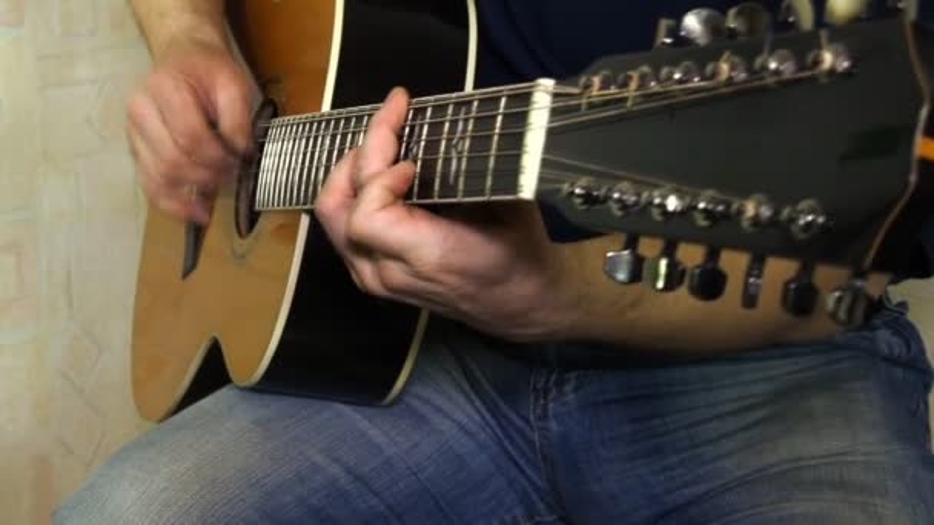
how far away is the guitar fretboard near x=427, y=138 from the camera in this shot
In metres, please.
0.762 m

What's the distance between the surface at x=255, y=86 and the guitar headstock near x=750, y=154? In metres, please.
0.453 m

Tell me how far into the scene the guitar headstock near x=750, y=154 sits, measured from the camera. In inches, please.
24.8 in

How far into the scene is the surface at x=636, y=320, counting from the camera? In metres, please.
0.860 m

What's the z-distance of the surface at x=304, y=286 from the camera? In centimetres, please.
90.2 cm

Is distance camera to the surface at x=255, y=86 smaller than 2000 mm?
Yes

